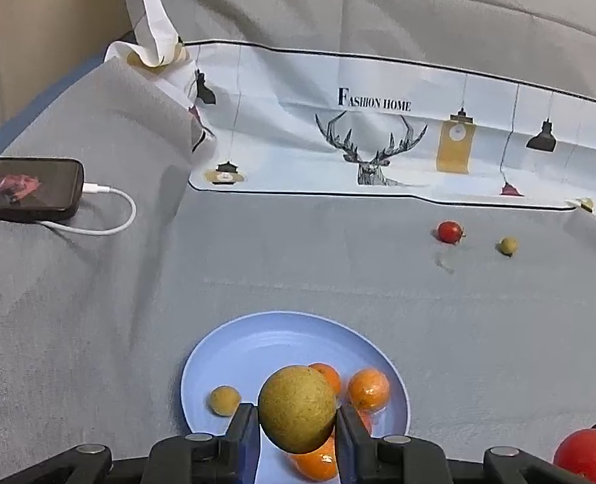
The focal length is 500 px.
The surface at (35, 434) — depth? That's 0.24 m.
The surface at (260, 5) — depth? That's 0.71 m.
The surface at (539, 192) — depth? That's 0.81 m.
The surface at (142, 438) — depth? That's 0.34 m.
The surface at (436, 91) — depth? That's 0.78 m.
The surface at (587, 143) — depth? That's 0.80 m.
